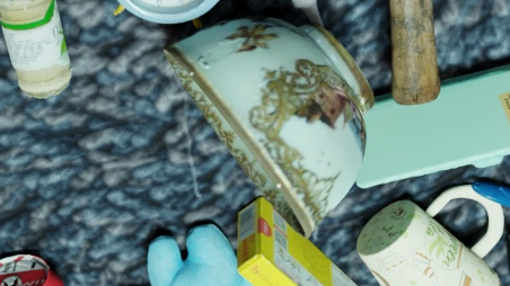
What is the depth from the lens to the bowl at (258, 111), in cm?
69.7
